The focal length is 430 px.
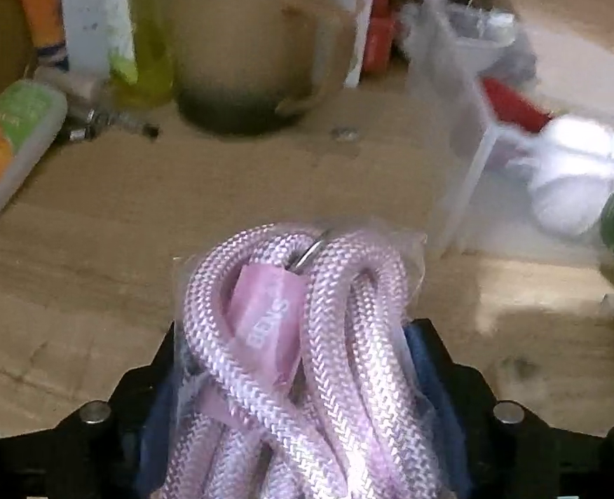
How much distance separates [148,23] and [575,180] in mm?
242

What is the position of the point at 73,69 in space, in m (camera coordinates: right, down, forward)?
(-0.173, -0.131, 0.265)

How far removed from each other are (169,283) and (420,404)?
12.6cm

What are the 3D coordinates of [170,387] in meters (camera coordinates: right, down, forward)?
(-0.031, 0.032, 0.091)

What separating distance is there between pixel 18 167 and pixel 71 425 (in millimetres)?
185

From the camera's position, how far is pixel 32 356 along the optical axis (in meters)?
0.149

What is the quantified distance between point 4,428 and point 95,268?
0.085 meters

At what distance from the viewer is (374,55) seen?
28.1cm

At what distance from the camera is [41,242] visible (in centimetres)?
18.5

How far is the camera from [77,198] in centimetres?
20.6

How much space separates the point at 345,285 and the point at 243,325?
0.088 feet

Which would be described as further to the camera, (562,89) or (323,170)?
(562,89)

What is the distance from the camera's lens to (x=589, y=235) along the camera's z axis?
186 mm

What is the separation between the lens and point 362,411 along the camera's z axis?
8.7 centimetres

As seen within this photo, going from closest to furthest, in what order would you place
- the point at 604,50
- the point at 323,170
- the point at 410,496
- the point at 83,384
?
the point at 410,496 < the point at 83,384 < the point at 323,170 < the point at 604,50

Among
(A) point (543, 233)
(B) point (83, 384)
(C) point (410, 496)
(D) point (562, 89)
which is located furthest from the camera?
(D) point (562, 89)

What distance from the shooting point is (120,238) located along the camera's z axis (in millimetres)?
193

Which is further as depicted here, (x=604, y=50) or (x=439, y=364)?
(x=604, y=50)

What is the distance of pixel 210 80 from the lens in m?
0.215

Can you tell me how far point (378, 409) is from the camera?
8.7 cm

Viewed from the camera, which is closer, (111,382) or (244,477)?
(244,477)

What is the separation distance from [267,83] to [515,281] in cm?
16.5

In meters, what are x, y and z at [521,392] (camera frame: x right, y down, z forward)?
(0.084, 0.057, 0.148)
